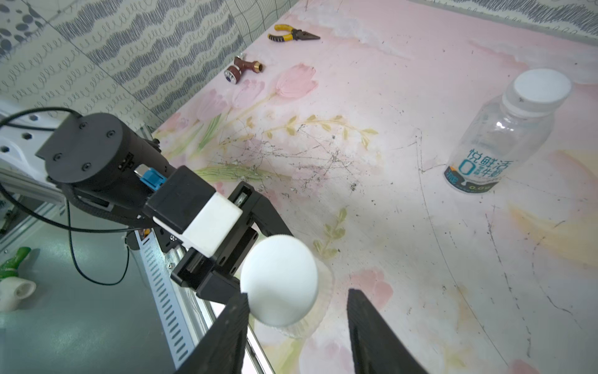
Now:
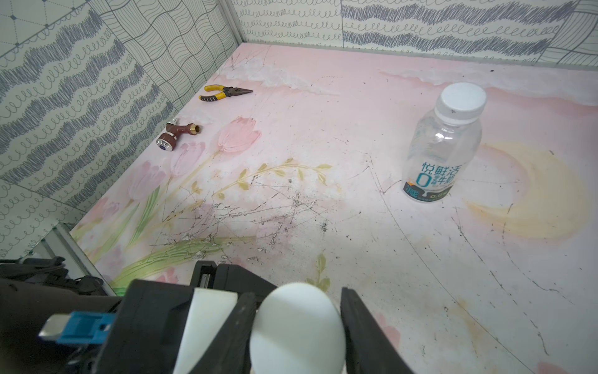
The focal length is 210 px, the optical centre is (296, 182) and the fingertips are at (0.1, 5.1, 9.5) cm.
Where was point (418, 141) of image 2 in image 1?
[475, 127]
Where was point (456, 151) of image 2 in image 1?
[517, 147]
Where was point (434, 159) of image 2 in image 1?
[484, 148]
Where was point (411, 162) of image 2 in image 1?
[461, 147]
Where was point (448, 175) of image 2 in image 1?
[495, 168]
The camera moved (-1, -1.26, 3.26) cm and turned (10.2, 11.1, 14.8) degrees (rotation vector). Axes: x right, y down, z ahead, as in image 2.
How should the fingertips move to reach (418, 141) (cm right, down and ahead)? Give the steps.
Match in image 1: (475, 127)
Lens distortion: small
With the camera's turn undone = (475, 127) rotated by (-10.2, -11.1, -14.8) degrees = (397, 138)
Shift in x = 397 − 418 = -21 px
Pixels from centre = 397 − 296 = 101 px
Depth = (focal length × move right − pixels from centre × move ahead) / shift = (210 × (-1) − 101 × 3.26) / (-21) = (-210 − 329.26) / (-21) = -539.26 / (-21) = 25.7 cm
Right of the camera ≈ 15.0 cm
Down from the camera ≈ -4.7 cm
From the fingertips = (right, down, depth) − fingertips = (15.0, -4.7, 25.7) − (0.1, 5.1, 9.5) = (14.9, -9.8, 16.2) cm
Between the fingers? no
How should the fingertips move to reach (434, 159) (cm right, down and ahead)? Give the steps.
Match in image 1: (484, 148)
Lens distortion: small
With the camera's turn undone = (484, 148) rotated by (-10.2, -11.1, -14.8) degrees = (410, 152)
Shift in x = 410 − 434 = -24 px
Pixels from centre = 410 − 296 = 114 px
Depth = (focal length × move right − pixels from centre × move ahead) / shift = (210 × (-1) − 114 × 3.26) / (-24) = (-210 − 371.64) / (-24) = -581.64 / (-24) = 24.2 cm
Right of the camera ≈ 16.0 cm
Down from the camera ≈ -2.5 cm
From the fingertips = (right, down, depth) − fingertips = (16.0, -2.5, 24.2) − (0.1, 5.1, 9.5) = (15.9, -7.6, 14.7) cm
Between the fingers? no
